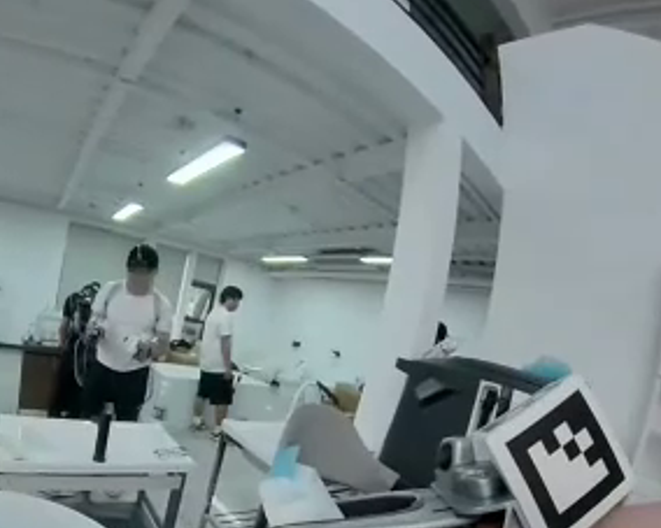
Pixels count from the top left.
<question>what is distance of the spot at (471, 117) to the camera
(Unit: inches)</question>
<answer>Approx. 102.6 in.</answer>
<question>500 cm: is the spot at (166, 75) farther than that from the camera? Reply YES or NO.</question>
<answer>NO.</answer>
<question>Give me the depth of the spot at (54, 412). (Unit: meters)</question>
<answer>Approx. 2.236 m.</answer>
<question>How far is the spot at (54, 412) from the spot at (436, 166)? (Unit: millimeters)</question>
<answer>Approx. 3493 mm.</answer>
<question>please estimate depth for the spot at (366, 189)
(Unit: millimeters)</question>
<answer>Approx. 4154 mm.</answer>
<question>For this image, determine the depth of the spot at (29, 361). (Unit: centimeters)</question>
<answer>Approx. 221.3 cm.</answer>
